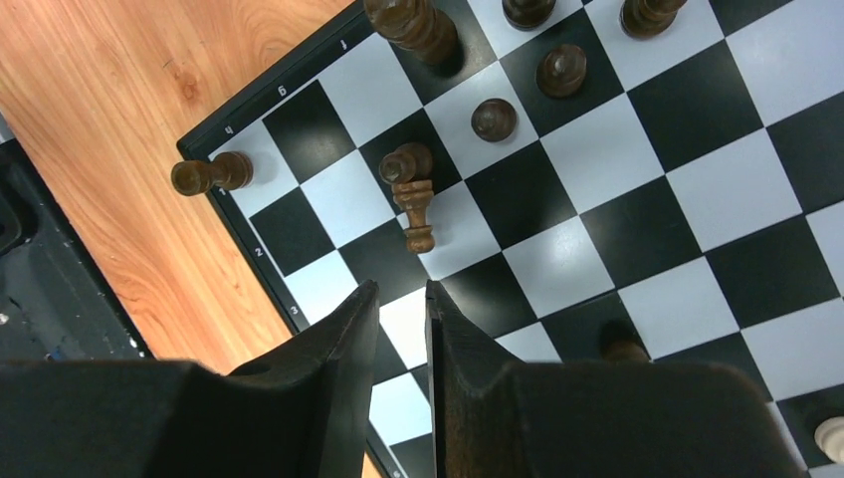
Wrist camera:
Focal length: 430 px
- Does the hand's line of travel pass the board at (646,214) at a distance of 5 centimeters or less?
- No.
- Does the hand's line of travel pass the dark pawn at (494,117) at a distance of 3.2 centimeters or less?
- No.
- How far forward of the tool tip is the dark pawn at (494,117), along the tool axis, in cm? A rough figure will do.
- It's 5 centimeters.
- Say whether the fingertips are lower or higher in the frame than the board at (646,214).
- The fingertips are lower in the frame.
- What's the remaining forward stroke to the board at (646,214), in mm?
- 24 millimeters along the approach axis.
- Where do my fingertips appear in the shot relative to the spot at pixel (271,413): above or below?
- In the shot, the fingertips are above the spot at pixel (271,413).
